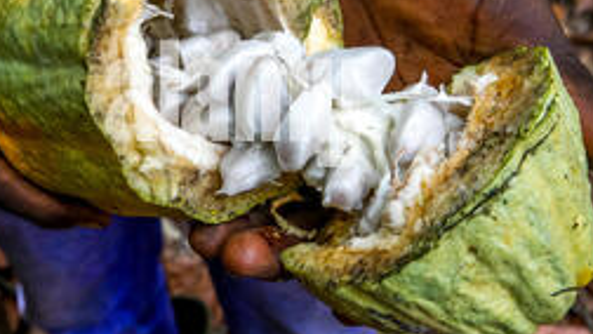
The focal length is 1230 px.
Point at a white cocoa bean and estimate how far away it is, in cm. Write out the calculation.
Position in the image: (354, 71)
Edge pixels: (307, 71), (394, 71)
Span in pixels = 394 − 307 = 87 px
Physical span ≈ 2.8 cm
Distance = focal length × physical span ÷ span in pixels = 1230 × 2.8 ÷ 87 = 39.6 cm
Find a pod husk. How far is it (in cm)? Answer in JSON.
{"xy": [100, 62], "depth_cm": 37.4}
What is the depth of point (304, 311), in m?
0.509
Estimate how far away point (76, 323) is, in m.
0.548
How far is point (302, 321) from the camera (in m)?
0.512
